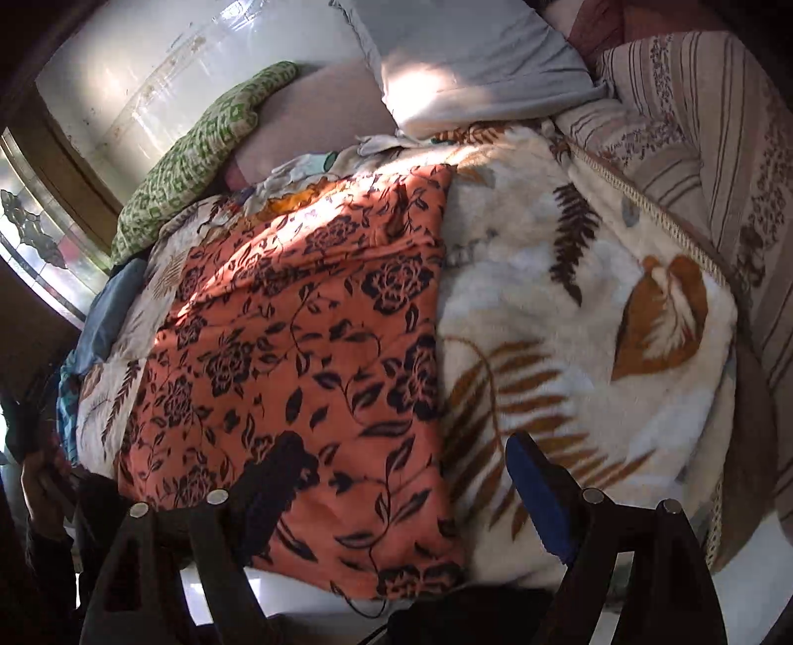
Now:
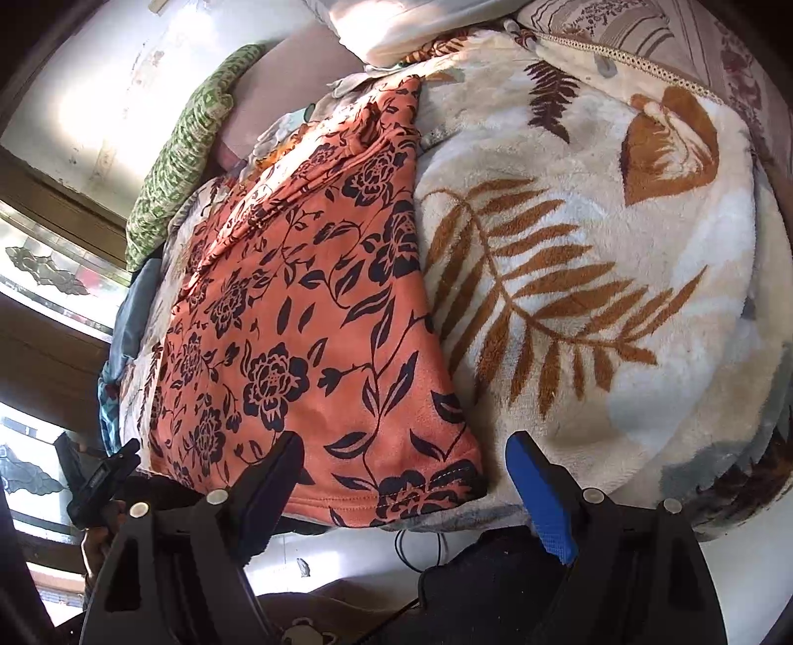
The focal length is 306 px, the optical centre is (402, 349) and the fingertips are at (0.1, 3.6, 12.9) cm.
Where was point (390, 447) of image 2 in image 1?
[395, 548]
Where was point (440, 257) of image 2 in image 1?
[456, 407]
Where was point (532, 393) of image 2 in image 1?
[507, 520]
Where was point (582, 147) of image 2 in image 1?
[589, 310]
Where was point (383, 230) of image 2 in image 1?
[404, 357]
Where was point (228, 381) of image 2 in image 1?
[227, 448]
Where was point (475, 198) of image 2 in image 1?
[493, 357]
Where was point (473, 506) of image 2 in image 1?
[453, 589]
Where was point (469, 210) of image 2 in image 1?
[487, 368]
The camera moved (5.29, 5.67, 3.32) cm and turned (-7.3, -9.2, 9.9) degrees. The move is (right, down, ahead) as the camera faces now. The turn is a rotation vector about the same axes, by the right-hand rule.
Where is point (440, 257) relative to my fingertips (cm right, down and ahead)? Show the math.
Match in image 1: (456, 407)
Lens distortion: small
Corrected for the turn = (456, 407) rotated by (7.3, 9.2, -9.9) degrees = (513, 354)
Parallax in y = 354 - 257 = 97 px
Pixels from centre = 354 - 349 = 5 px
Depth = (focal length * move down - pixels from centre * move ahead) / parallax = (306 * 5.67 - 5 * 3.32) / 97 = (1735.02 - 16.6) / 97 = 1718.42 / 97 = 17.7 cm
Right of the camera ≈ 2.3 cm
Down from the camera ≈ -5.5 cm
Offset = (right, down, depth) - fingertips = (2.3, -5.5, 17.7) - (0.1, 3.6, 12.9) = (2.2, -9.1, 4.8) cm
Between the fingers? no
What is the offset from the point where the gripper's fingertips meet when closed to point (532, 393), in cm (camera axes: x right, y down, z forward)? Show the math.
Match in image 1: (507, 520)
Lens distortion: too large to triangulate
Estimated depth ≈ 13.5 cm
Right of the camera ≈ 6.1 cm
Down from the camera ≈ 2.1 cm
Offset = (right, down, depth) - fingertips = (6.1, 2.1, 13.5) - (0.1, 3.6, 12.9) = (6.0, -1.5, 0.6) cm
Between the fingers? no
